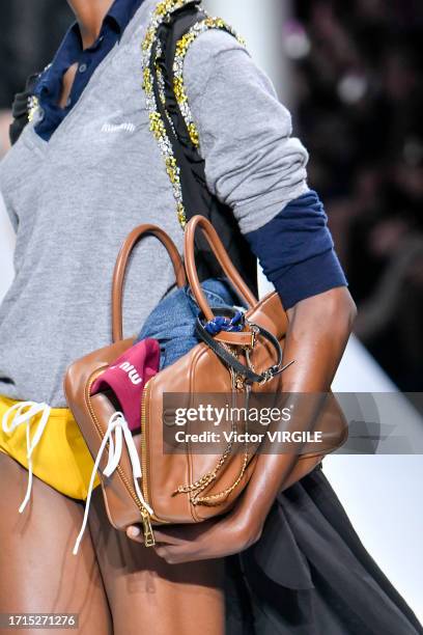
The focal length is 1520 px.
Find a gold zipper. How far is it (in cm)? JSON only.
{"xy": [127, 482], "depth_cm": 178.4}
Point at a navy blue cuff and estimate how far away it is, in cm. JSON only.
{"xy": [309, 278], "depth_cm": 186.7}
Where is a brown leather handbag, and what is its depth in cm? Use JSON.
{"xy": [189, 378], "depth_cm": 176.1}
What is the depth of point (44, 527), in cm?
196.9
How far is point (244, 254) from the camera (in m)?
1.988
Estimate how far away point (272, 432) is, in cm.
184.9
